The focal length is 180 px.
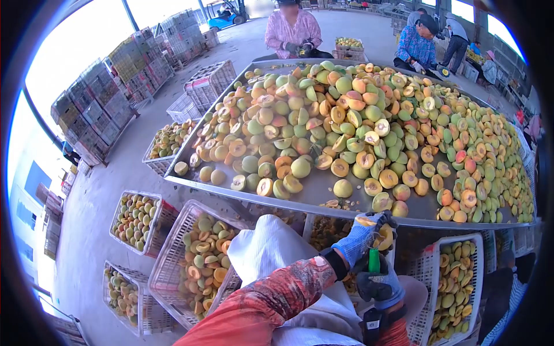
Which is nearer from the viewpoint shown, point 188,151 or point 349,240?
point 349,240

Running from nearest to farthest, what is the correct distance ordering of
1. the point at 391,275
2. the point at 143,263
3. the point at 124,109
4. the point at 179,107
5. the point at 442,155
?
1. the point at 391,275
2. the point at 442,155
3. the point at 143,263
4. the point at 179,107
5. the point at 124,109

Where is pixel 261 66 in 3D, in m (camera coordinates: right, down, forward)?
(-0.131, -0.844, 1.156)

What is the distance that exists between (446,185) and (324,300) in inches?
25.15

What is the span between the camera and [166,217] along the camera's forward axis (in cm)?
84.1

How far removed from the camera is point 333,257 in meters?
0.277

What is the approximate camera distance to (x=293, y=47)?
112.6 cm

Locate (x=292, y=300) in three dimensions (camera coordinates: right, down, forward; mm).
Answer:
(21, 194, 231)

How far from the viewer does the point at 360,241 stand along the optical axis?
277mm

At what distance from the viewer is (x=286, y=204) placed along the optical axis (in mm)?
506

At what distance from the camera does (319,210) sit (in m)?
0.476

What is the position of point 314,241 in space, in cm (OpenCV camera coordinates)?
(15.6, 27.9, 73.0)

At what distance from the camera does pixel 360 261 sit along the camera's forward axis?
270mm

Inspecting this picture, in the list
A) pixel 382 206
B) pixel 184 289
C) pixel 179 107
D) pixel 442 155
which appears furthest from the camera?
pixel 179 107

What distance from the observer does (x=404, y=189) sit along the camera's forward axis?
46.1cm

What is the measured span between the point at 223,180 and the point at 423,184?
73.9cm

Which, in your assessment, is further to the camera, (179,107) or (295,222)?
(179,107)

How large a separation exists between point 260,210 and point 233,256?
0.509m

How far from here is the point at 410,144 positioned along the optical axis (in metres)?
0.522

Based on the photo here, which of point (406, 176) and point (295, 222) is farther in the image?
point (295, 222)

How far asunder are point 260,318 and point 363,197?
0.466 m

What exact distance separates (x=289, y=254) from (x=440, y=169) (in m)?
0.625

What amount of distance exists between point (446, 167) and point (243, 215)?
3.388 ft
